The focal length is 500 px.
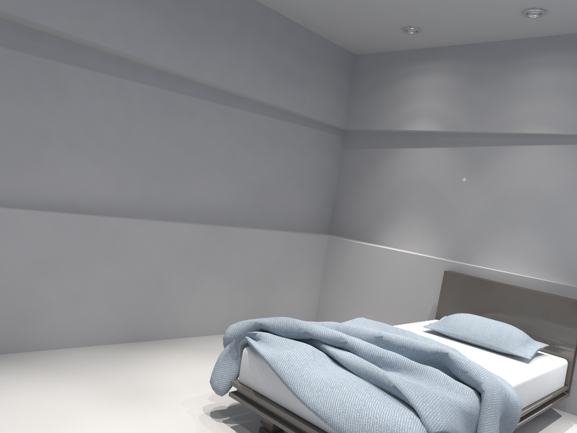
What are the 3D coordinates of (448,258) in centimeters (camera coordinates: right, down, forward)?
(138, 36, 432)

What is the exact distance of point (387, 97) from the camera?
15.7 ft

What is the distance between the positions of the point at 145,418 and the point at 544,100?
3.54m

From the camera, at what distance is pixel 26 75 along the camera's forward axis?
304cm

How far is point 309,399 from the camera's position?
212 cm

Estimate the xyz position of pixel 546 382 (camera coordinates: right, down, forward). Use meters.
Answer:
(1.60, 1.02, 3.09)

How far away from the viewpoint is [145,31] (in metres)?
3.38

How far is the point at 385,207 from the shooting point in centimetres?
481

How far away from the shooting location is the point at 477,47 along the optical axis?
4.22m

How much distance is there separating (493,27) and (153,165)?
280cm

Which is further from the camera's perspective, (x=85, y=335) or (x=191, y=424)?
(x=85, y=335)

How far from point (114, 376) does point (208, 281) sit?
3.92ft

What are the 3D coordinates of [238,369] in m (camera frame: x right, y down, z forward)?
(-0.27, 0.81, 2.65)

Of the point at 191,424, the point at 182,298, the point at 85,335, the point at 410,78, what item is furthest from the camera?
the point at 410,78

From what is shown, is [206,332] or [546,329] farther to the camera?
[206,332]

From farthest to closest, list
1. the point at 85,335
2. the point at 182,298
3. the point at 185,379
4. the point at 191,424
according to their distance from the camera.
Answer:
the point at 182,298, the point at 85,335, the point at 185,379, the point at 191,424

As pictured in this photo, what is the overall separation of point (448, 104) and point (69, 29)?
3.03m

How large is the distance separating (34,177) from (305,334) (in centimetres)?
198

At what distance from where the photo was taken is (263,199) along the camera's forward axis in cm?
455

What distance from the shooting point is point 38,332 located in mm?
3208

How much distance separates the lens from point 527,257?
12.7 feet

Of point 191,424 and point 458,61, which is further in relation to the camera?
point 458,61

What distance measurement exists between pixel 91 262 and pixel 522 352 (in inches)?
113
